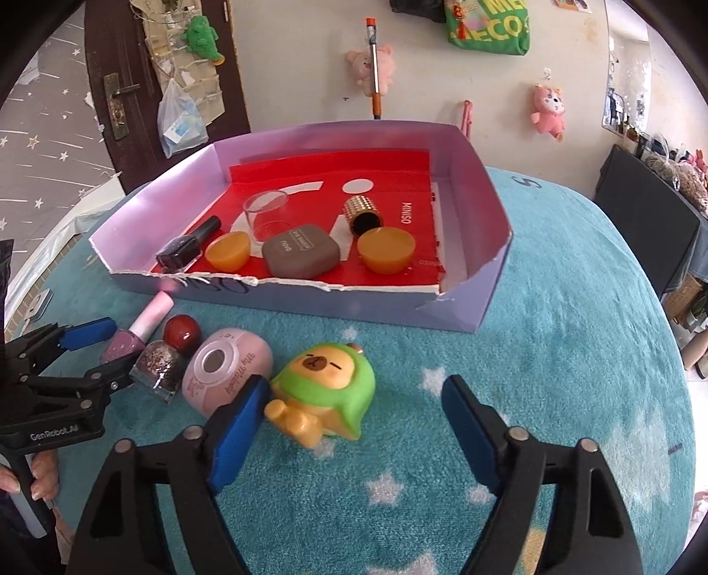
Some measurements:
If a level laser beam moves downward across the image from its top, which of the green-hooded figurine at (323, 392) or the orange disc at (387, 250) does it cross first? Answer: The orange disc.
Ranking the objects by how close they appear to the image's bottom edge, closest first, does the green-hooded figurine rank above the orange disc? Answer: Yes.
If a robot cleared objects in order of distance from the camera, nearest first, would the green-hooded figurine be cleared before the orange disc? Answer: Yes.
